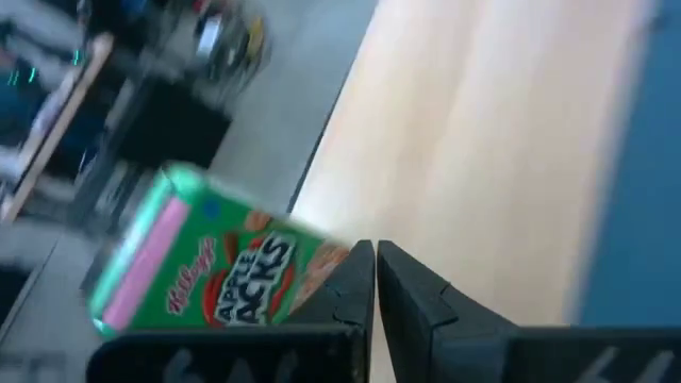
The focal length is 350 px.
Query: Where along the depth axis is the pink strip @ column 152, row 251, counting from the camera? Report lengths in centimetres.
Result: Somewhere near 13.3 centimetres.
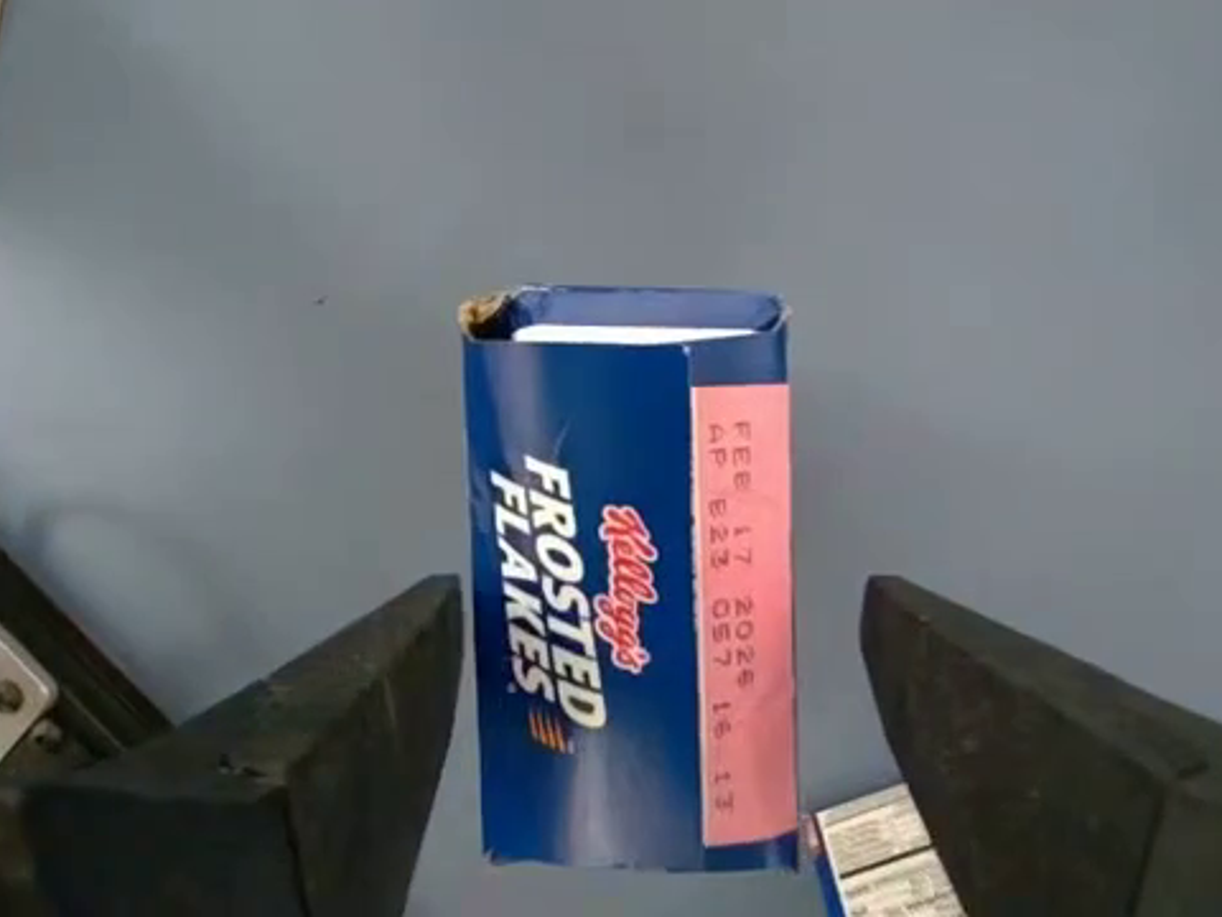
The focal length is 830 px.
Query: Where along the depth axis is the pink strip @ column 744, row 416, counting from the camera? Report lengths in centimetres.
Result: Somewhere near 9.3 centimetres.
